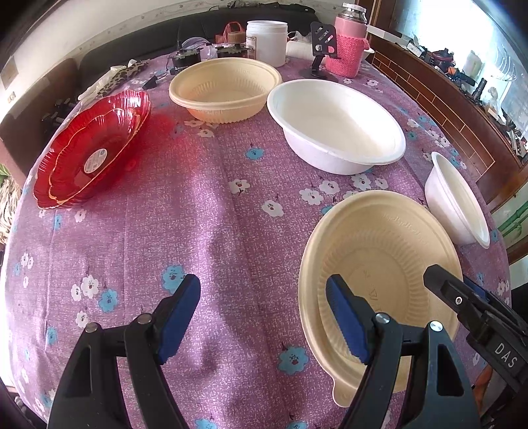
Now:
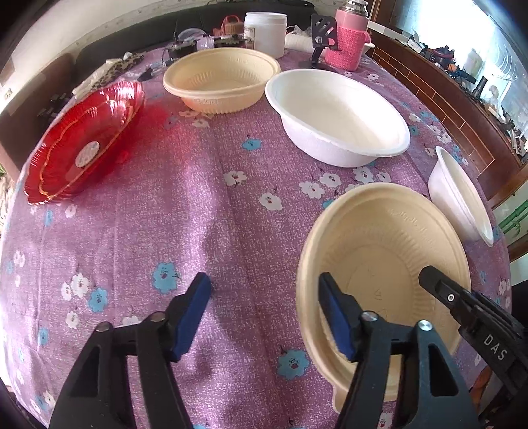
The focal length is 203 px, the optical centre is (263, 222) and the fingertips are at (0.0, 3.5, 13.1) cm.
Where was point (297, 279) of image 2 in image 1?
[298, 281]
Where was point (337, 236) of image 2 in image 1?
[335, 239]
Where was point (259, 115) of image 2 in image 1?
[261, 125]
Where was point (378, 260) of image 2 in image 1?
[374, 263]
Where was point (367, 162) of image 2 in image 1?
[365, 169]
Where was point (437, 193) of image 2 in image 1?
[432, 198]
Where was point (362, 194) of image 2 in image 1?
[359, 201]
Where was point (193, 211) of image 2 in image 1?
[200, 217]
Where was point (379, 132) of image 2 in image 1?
[376, 140]
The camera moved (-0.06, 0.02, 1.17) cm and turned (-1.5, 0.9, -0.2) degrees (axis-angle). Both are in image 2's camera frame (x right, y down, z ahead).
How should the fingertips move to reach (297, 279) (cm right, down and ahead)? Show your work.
Same point in image 1: (298, 281)
Lens distortion: small
Without the rotation = (298, 281) rotated by (1.5, -0.9, 0.2) degrees = (294, 275)
Disparity in y = 275 − 279 = -4 px, too small to triangulate
Depth by eye ≈ 9.8 cm
Right of the camera = (x − centre x) × depth ÷ focal length = (297 − 263) × 9.8 ÷ 203 = 1.6 cm
Down from the camera = (y − centre y) × depth ÷ focal length = (279 − 222) × 9.8 ÷ 203 = 2.8 cm
Offset = (right, down, depth) − fingertips = (1.6, 2.8, 9.8) − (0.0, 3.5, 13.1) = (1.6, -0.7, -3.3) cm
Between the fingers? maybe
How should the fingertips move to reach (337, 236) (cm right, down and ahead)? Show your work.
Same point in image 1: (335, 239)
Lens distortion: small
Without the rotation = (335, 239) rotated by (1.5, -0.9, 0.2) degrees = (331, 234)
Disparity in x = 331 − 337 = -6 px, too small to triangulate
Depth by eye ≈ 12.8 cm
Right of the camera ≈ 4.9 cm
Down from the camera ≈ 0.9 cm
Offset = (right, down, depth) − fingertips = (4.9, 0.9, 12.8) − (0.0, 3.5, 13.1) = (4.9, -2.6, -0.3) cm
Between the fingers? no
